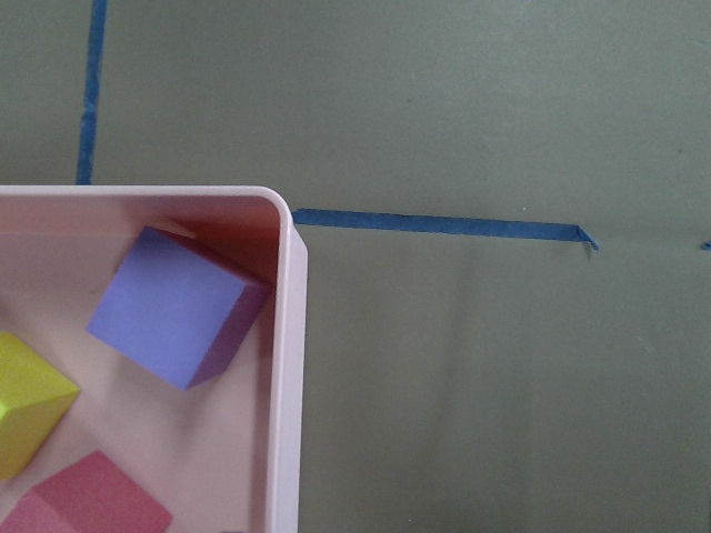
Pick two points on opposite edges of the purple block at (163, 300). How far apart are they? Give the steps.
True span ≈ 7.6 cm
Edge pixels: (117, 273), (239, 344)
Span in the image = sqrt((239 - 117)^2 + (344 - 273)^2) = 141 px
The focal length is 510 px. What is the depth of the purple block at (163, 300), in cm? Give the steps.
Depth = focal length * true span / span in the image = 510 * 7.6 / 141 = 27.5 cm
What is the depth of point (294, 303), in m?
0.248
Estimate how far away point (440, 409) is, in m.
0.304
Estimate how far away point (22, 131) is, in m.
0.332
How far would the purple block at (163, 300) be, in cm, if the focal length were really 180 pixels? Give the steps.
Depth = focal length * true span / span in the image = 180 * 7.6 / 141 = 9.7 cm
